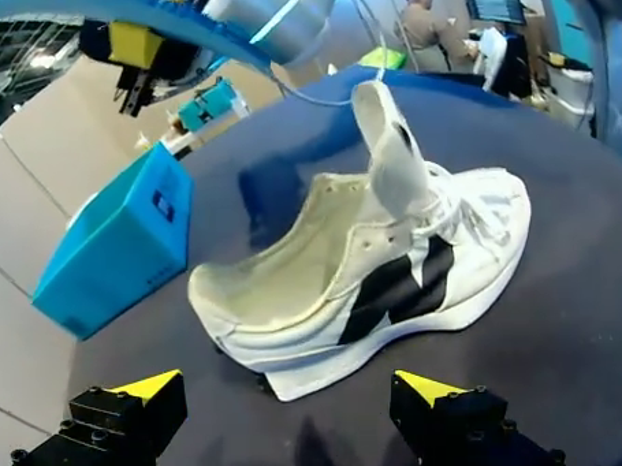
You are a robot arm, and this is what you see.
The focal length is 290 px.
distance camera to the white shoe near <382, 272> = 164 millimetres
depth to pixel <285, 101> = 883 millimetres
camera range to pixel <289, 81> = 2106 millimetres
